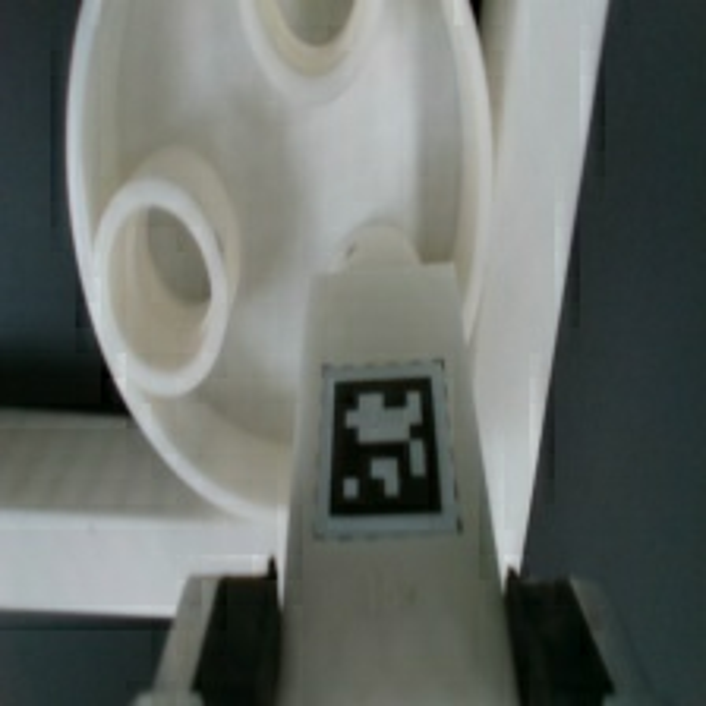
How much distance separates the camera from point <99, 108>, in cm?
12.3
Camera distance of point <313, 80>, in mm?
116
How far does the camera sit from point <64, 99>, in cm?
14.2
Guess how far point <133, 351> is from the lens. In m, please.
0.134
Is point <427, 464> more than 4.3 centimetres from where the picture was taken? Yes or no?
Yes
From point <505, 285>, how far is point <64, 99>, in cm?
12.6
